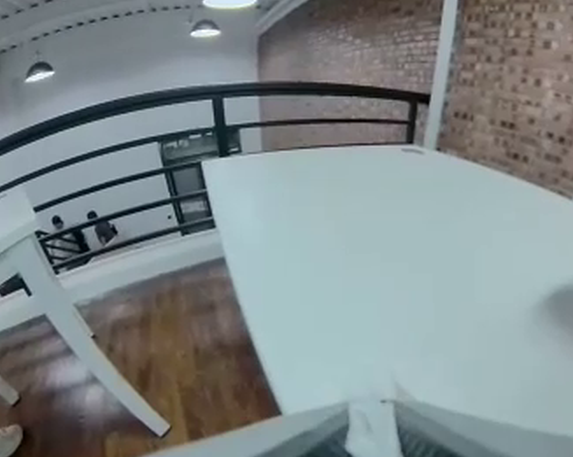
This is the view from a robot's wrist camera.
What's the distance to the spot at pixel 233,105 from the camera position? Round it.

~217 in

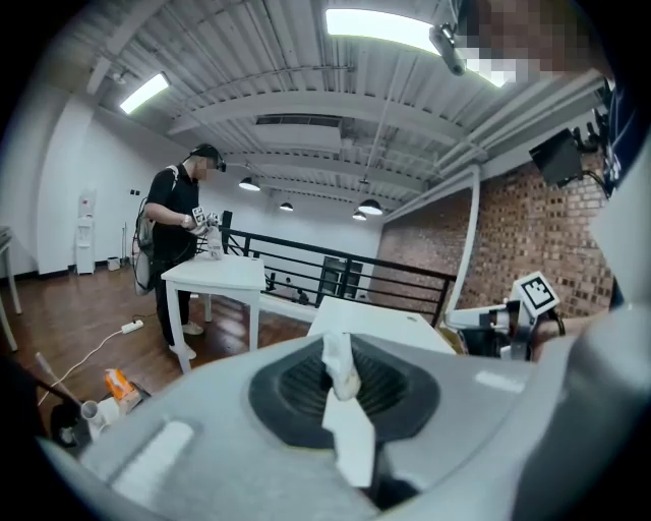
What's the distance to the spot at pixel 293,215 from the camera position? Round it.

~232 in

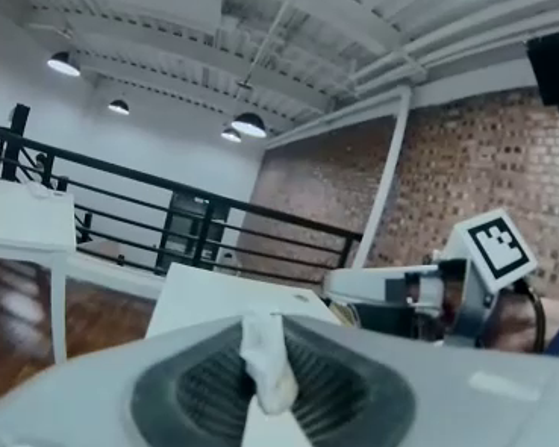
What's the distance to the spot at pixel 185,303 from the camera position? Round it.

~23 in

